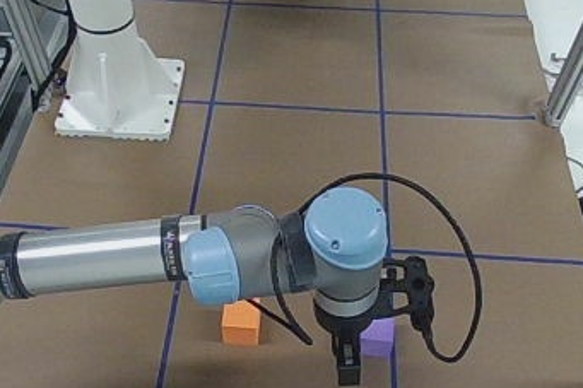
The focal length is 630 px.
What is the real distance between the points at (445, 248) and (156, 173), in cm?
62.0
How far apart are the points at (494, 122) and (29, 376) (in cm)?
112.2
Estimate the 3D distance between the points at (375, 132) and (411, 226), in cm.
28.1
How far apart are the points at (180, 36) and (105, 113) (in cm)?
34.8
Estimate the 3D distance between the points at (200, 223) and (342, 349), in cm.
22.4
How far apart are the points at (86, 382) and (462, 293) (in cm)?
69.7
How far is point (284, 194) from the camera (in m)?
1.322
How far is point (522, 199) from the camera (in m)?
1.318
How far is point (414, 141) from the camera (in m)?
1.416
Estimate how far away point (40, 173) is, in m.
1.349
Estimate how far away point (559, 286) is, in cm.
119.1
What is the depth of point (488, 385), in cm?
107.3
